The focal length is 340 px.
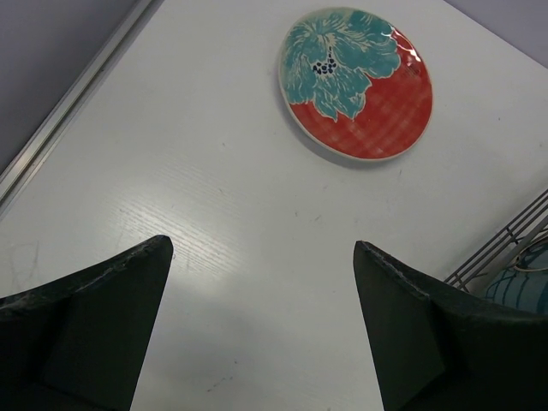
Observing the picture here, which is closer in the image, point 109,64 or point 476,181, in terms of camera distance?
point 109,64

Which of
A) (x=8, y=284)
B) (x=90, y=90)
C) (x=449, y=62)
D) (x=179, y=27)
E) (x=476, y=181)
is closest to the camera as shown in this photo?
(x=8, y=284)

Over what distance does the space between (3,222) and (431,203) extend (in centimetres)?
48.6

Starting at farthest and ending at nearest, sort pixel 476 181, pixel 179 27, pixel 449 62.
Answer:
pixel 449 62 > pixel 476 181 > pixel 179 27

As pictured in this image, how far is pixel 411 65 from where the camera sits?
455 mm

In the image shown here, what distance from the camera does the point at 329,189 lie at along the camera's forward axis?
1.349 ft

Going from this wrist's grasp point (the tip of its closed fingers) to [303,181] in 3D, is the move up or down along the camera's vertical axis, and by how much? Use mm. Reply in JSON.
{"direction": "up", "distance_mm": 49}

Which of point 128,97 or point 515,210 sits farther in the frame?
point 515,210

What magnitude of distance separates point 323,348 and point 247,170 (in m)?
0.217

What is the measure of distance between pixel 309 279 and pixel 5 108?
357 millimetres

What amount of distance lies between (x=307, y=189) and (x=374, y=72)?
0.626 ft

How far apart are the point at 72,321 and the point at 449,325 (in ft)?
0.279

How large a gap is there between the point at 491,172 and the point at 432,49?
0.202m

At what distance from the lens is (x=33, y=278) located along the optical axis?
318 millimetres

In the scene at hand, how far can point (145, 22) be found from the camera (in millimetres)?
400

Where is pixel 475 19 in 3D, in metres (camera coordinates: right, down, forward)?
(0.324, -0.304, 0.534)

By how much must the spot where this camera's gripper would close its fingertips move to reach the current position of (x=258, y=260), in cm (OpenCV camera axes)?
(-1.2, 4.1, 22.4)

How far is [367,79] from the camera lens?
44.4 centimetres

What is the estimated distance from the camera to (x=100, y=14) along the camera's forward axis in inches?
15.12

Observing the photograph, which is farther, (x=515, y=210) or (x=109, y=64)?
(x=515, y=210)

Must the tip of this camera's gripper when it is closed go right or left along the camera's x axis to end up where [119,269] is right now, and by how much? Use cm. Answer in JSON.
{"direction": "left", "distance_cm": 4.2}

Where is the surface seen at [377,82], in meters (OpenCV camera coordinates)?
(0.137, -0.168, 0.446)

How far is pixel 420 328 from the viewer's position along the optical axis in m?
0.081

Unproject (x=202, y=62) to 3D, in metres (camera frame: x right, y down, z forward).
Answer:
(-0.087, -0.177, 0.405)

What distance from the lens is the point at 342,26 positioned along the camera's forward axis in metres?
0.443

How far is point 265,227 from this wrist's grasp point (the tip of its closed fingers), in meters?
0.233

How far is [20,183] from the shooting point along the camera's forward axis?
1.097 ft
